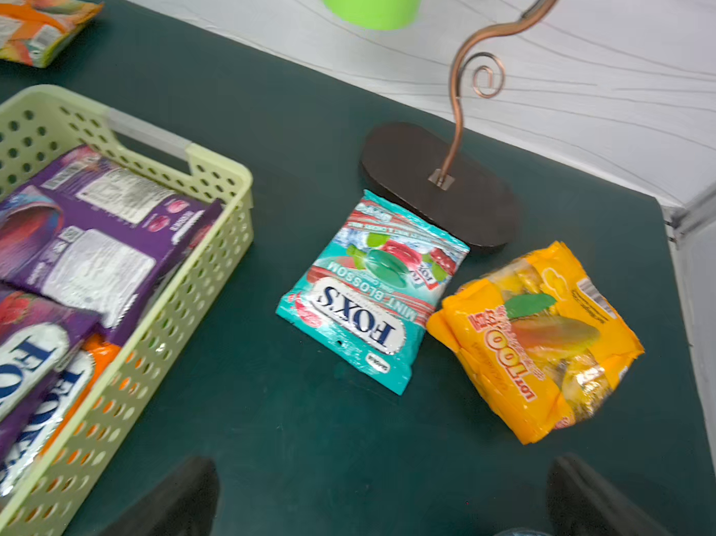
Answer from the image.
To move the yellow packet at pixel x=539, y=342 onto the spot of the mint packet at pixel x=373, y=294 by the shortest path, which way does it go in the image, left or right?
left
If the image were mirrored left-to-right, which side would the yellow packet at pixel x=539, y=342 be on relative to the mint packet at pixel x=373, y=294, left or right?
left
